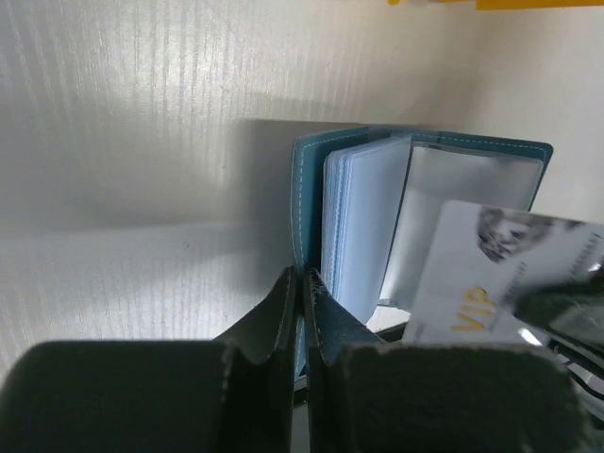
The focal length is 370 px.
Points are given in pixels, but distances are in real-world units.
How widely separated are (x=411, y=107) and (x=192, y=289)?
0.130m

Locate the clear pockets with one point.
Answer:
(363, 217)

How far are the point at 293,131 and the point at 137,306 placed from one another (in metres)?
0.092

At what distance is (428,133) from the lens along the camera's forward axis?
0.166m

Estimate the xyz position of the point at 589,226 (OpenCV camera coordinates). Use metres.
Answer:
(0.093, -0.002, 0.119)

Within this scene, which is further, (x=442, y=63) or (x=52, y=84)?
(x=442, y=63)

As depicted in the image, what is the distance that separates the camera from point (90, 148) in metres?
0.113

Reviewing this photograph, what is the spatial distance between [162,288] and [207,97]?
0.074 meters

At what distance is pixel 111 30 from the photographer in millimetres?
103

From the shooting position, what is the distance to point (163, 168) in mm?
127

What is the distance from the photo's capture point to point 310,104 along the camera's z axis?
14.6cm

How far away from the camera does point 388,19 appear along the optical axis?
0.490 ft

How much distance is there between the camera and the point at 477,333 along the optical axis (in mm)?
150

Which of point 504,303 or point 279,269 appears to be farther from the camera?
point 279,269

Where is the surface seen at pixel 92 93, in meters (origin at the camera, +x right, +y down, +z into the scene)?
(-0.062, -0.040, 0.107)

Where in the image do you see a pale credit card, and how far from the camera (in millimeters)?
(477, 283), 143 millimeters

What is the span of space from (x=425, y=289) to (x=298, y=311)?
0.080 m

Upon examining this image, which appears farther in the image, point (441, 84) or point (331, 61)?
point (441, 84)

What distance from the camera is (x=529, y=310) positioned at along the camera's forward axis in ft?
0.437
